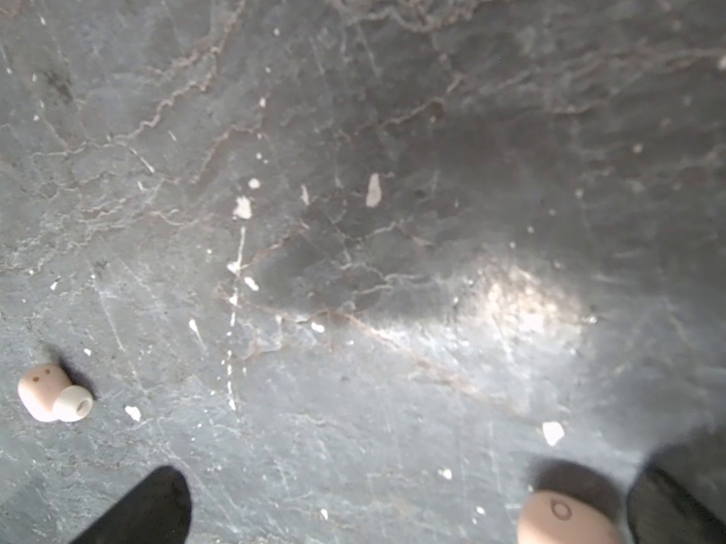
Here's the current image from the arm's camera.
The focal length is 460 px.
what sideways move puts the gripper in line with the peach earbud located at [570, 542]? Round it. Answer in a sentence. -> I'd say 3 cm right.
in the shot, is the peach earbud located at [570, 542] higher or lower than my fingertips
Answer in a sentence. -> The peach earbud located at [570, 542] is lower in the shot.
